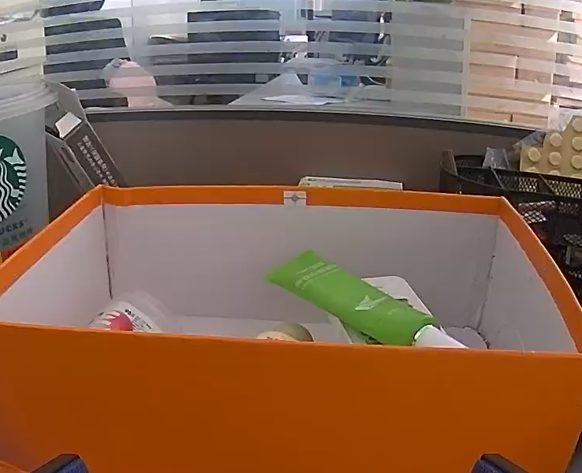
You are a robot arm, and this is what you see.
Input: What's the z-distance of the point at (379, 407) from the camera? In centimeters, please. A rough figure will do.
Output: 22 cm.
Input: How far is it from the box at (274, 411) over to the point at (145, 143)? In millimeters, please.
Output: 403 mm.
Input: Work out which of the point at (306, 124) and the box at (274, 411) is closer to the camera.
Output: The box at (274, 411).
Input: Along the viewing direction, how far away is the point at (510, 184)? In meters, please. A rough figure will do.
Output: 0.48 m.
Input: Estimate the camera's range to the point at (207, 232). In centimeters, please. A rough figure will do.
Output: 42 cm.
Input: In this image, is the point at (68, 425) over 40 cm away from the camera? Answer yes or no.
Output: No.
